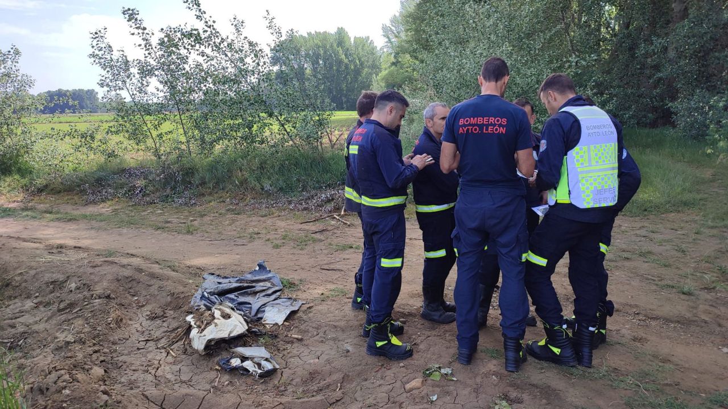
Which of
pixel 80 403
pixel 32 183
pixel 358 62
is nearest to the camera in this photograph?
pixel 80 403

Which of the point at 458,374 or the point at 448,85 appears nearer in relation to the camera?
the point at 458,374

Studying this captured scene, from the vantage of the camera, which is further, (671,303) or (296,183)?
(296,183)

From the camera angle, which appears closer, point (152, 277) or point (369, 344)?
point (369, 344)

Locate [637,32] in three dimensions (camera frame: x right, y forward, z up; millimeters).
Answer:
(7959, 13695, 5017)

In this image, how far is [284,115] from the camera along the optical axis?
38.1 ft

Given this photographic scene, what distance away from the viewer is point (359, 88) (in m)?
68.2

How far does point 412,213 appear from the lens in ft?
29.9

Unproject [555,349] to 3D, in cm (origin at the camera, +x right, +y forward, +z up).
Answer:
(154, 378, -116)

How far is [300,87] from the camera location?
461 inches

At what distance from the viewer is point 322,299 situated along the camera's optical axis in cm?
538

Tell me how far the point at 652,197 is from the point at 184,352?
8685 mm

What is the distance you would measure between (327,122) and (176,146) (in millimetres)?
4117

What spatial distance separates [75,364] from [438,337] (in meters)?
3.12

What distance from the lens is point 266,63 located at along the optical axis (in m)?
11.6

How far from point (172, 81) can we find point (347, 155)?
9040 mm

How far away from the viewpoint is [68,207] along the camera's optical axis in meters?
11.4

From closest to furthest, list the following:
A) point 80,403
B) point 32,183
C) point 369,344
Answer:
point 80,403
point 369,344
point 32,183

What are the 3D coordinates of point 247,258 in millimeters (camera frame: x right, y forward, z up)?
(-1727, 6965, -803)

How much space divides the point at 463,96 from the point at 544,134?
7958 mm

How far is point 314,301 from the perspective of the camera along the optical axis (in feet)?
17.4

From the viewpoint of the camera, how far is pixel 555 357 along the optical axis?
149 inches

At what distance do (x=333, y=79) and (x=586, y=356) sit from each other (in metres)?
65.1
